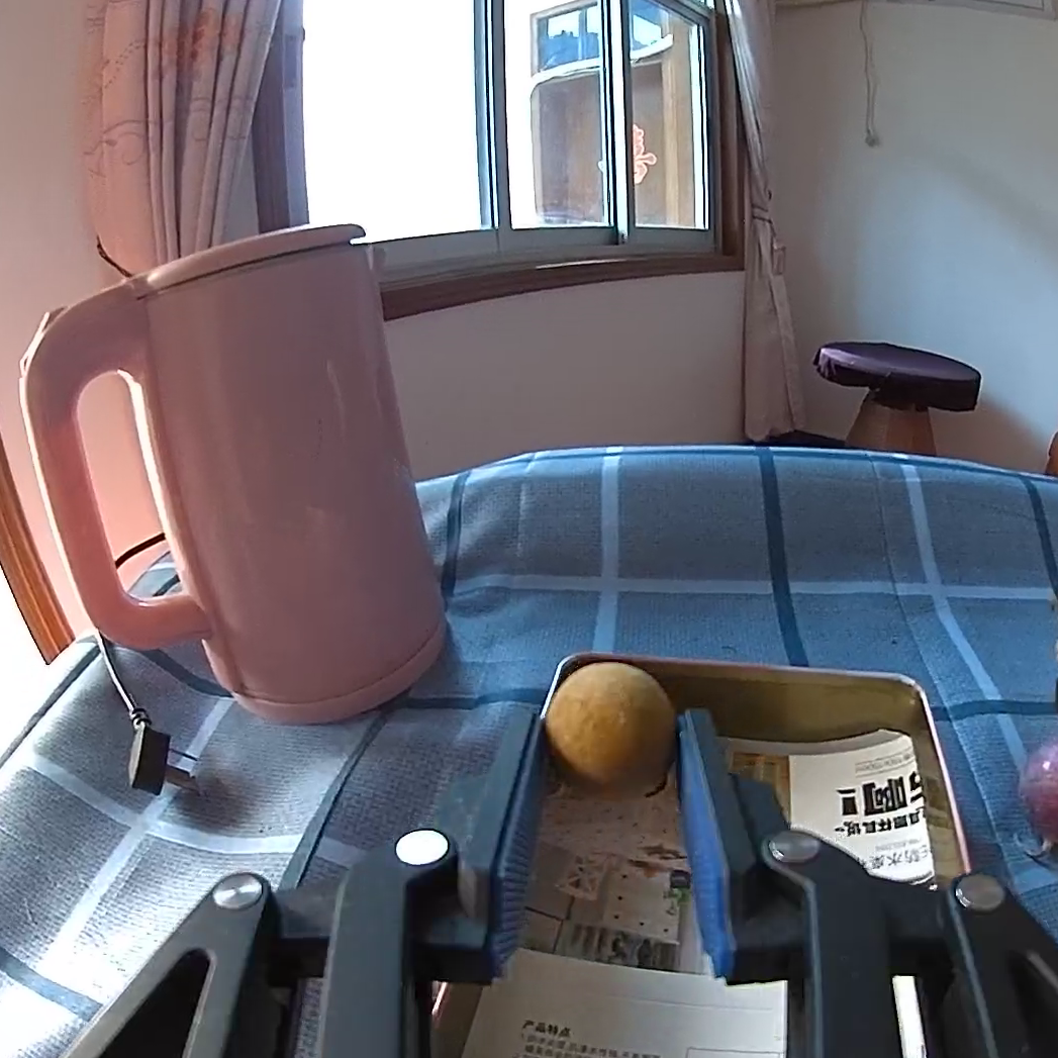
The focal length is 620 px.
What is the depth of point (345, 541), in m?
0.26
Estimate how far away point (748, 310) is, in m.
2.19
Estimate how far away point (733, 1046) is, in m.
0.15
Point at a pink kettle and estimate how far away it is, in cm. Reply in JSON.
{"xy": [274, 480], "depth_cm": 23.2}
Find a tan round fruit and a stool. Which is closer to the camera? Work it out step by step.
Tan round fruit: at (609, 719), depth ≈ 10.8 cm
Stool: at (895, 389), depth ≈ 180.7 cm
Compare the depths: 10.8 < 180.7
Closer to the camera: tan round fruit
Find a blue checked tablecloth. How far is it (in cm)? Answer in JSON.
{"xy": [779, 541], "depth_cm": 37.7}
